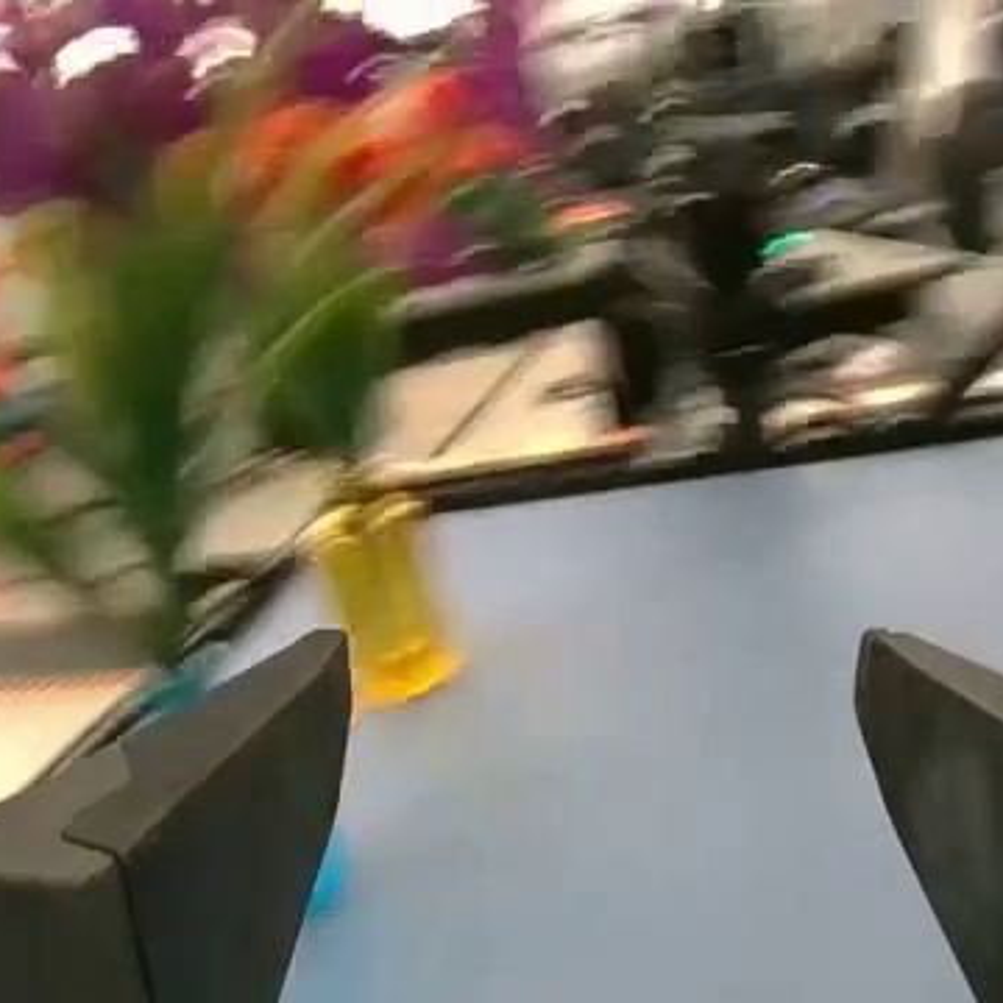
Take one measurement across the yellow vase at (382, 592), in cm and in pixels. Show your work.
Actual size ≈ 11.2 cm
Edges: (360, 501), (408, 699)
Size in pixels = √((408 − 360)² + (699 − 501)²) = 204 px
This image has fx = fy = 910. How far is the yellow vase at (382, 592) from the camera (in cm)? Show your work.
Depth = focal length × actual size ÷ size in pixels = 910 × 11.2 ÷ 204 = 50.0 cm
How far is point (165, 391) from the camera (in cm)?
27.8
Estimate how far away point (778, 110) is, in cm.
49.3
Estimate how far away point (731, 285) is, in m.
0.651
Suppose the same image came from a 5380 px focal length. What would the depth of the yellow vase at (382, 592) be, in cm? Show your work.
Depth = focal length × actual size ÷ size in pixels = 5380 × 11.2 ÷ 204 = 295.4 cm
